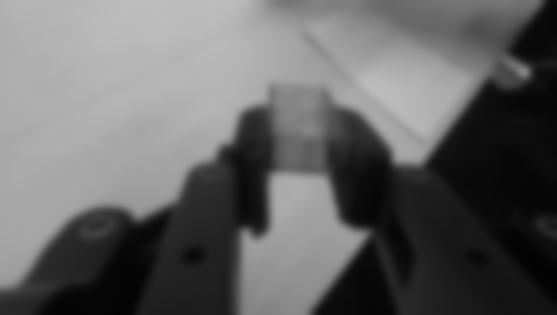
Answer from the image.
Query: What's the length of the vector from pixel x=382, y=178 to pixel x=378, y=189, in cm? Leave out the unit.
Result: 0.4
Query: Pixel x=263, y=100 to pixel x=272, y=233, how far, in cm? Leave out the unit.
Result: 10.4
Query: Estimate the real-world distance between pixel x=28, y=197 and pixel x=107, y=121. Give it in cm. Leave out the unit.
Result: 6.2
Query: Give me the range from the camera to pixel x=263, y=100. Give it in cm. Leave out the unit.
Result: 22.6
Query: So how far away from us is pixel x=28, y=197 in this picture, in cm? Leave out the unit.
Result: 15.9
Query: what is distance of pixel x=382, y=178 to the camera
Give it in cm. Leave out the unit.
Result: 9.0
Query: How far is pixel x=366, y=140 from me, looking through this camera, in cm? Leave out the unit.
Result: 9.4
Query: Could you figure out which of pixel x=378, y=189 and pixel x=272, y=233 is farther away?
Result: pixel x=272, y=233
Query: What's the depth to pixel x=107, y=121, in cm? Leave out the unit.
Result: 19.0
